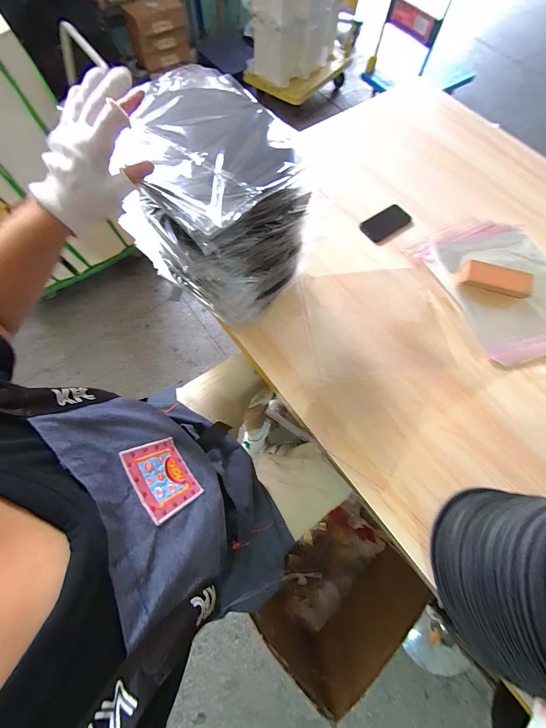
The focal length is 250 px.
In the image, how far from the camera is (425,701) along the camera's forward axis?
0.98 m

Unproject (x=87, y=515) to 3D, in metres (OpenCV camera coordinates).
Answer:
(-0.140, 0.115, 0.192)

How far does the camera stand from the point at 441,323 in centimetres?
62.4

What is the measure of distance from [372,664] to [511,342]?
925 millimetres

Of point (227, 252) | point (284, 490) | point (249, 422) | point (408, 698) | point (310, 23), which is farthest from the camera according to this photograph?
point (310, 23)

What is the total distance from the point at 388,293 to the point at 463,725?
1.61 metres

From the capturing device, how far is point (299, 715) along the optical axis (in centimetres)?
96.1

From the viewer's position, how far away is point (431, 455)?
525mm

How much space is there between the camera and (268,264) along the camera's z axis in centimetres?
45.6

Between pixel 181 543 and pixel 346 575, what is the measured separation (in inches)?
41.83

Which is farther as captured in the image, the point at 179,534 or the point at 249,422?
the point at 249,422

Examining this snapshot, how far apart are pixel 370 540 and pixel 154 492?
3.580 ft

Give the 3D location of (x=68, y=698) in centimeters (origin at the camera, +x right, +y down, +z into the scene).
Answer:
(-11.1, 18.2, 13.8)

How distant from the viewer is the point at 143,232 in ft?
1.72

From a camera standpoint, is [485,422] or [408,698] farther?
[408,698]

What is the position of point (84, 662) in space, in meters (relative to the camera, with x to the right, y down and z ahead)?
(-0.111, 0.176, 0.149)

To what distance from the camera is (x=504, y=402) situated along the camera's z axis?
1.875 feet

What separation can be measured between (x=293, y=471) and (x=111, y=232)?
1473 mm

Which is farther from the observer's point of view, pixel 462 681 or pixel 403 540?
pixel 462 681

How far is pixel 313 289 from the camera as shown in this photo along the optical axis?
0.64 m

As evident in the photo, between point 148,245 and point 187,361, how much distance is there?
93.1 cm

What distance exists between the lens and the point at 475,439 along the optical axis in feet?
1.76

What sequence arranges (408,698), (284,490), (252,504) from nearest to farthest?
(252,504) < (284,490) < (408,698)
